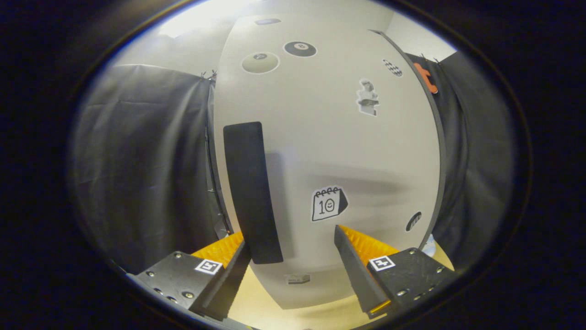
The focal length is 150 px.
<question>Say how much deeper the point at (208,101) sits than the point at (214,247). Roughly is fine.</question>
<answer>The point at (208,101) is farther by 63 cm.</answer>
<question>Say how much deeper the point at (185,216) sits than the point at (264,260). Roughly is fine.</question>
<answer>The point at (185,216) is farther by 52 cm.</answer>
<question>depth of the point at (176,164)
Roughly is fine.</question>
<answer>61 cm or so.</answer>
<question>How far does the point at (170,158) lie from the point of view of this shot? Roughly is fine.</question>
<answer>I'd say 57 cm.</answer>
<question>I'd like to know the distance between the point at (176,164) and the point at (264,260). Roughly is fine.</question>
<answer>Roughly 79 cm in a straight line.</answer>
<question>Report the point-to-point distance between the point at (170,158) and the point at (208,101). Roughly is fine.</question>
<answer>They're about 46 cm apart.</answer>
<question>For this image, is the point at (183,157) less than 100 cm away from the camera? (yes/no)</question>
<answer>Yes</answer>
